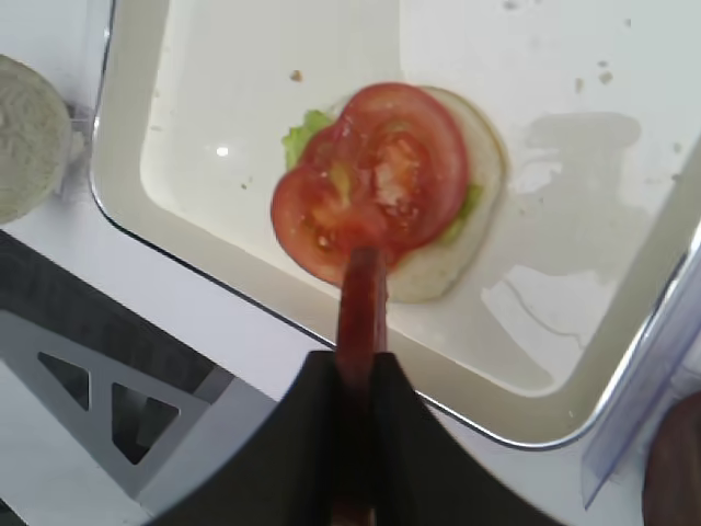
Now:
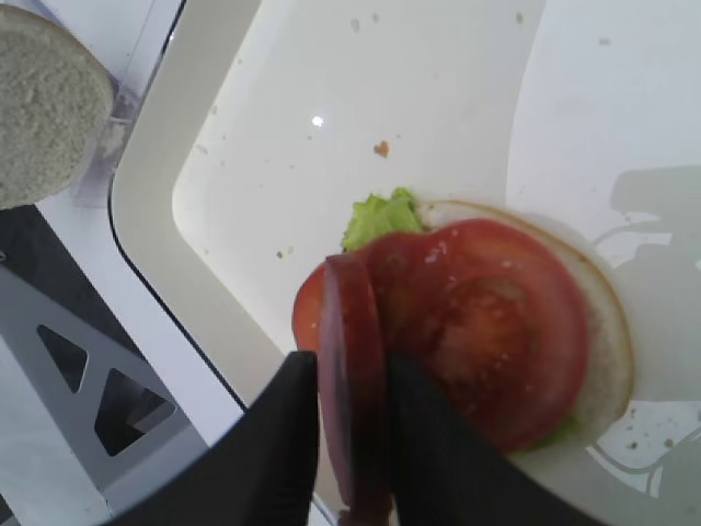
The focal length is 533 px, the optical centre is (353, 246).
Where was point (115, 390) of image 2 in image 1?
[122, 403]
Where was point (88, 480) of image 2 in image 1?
[120, 490]
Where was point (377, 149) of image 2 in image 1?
[292, 77]
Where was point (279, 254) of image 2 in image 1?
[243, 186]
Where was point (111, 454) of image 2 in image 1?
[134, 462]
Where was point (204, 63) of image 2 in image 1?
[139, 56]
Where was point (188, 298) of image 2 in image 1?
[179, 242]
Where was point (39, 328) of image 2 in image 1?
[40, 355]
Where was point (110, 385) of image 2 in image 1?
[115, 398]
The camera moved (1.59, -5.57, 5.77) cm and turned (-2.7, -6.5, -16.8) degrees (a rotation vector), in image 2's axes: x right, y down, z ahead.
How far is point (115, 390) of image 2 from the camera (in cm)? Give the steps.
Match in image 1: (122, 403)
Lens distortion: small
With the camera's turn undone = (122, 403) rotated by (2.7, 6.5, 16.8) degrees = (162, 309)
Shift in y = 309 - 390 = -81 px
Pixels from centre = 309 - 246 = 63 px
Depth = (focal length * move down - pixels from centre * move ahead) / shift = (533 * (-5.57) - 63 * 5.77) / (-81) = (-2968.81 - 363.51) / (-81) = -3332.32 / (-81) = 41.1 cm
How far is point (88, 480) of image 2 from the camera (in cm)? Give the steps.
Match in image 1: (120, 490)
Lens distortion: small
With the camera's turn undone = (120, 490) rotated by (2.7, 6.5, 16.8) degrees = (139, 386)
Shift in y = 386 - 480 = -94 px
Pixels from centre = 386 - 246 = 140 px
Depth = (focal length * move down - pixels from centre * move ahead) / shift = (533 * (-5.57) - 140 * 5.77) / (-94) = (-2968.81 - 807.8) / (-94) = -3776.61 / (-94) = 40.2 cm
